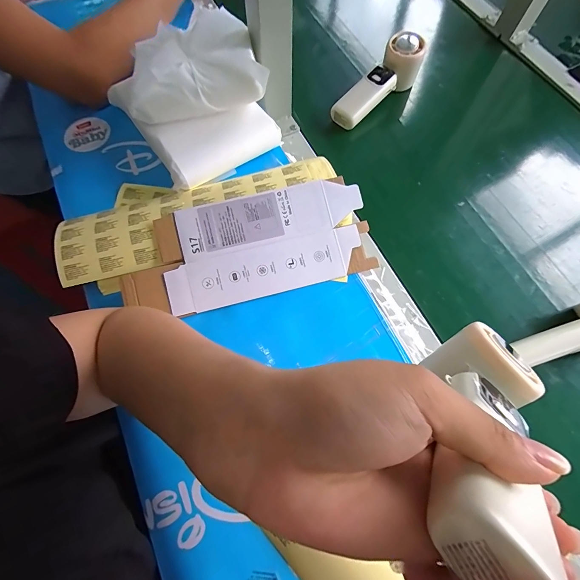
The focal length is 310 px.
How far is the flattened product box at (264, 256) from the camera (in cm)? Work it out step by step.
Opposite edges: (164, 274), (359, 231)
True size ≈ 22.7 cm
Size in pixels = √((359 − 164)² + (274 − 231)²) = 200 px
Depth = focal length × true size ÷ size in pixels = 310 × 22.7 ÷ 200 = 35.2 cm
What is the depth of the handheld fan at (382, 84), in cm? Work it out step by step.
Opposite edges: (422, 36), (343, 128)
True size ≈ 17.8 cm
Size in pixels = √((422 − 343)² + (128 − 36)²) = 121 px
Depth = focal length × true size ÷ size in pixels = 310 × 17.8 ÷ 121 = 45.6 cm
